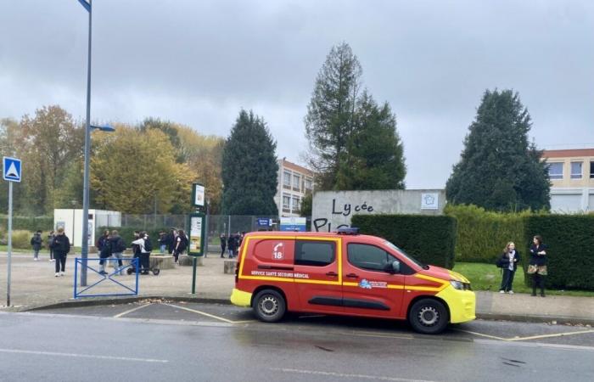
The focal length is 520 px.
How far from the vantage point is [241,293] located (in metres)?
10.9

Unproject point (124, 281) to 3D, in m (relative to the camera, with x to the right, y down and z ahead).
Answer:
(-5.57, 2.91, 16.86)

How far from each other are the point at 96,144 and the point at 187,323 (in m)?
41.4

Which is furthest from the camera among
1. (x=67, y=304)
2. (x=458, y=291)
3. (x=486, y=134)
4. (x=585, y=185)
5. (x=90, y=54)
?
(x=585, y=185)

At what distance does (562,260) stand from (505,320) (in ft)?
15.7

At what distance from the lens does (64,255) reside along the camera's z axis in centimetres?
1811

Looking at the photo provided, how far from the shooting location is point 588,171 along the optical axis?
61.2m

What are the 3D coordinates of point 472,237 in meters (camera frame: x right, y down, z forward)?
(9.54, 2.52, 28.47)

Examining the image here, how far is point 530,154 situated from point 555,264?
37.2 m

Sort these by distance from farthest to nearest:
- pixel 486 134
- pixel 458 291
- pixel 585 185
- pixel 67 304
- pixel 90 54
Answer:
pixel 585 185
pixel 486 134
pixel 90 54
pixel 67 304
pixel 458 291

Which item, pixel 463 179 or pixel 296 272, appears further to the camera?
pixel 463 179

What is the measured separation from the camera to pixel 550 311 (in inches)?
491

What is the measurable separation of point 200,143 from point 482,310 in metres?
59.8

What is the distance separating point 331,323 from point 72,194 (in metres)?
43.4

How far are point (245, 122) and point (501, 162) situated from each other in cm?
2504

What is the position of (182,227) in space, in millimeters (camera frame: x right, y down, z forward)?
(-8145, 2574, 37312)

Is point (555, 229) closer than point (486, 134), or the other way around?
point (555, 229)

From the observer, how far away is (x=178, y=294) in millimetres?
13883

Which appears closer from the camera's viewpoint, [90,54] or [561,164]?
[90,54]

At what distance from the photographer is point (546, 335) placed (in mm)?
10211

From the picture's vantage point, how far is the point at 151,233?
38.8m

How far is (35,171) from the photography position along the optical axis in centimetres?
5178

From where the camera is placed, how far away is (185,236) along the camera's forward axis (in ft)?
82.8
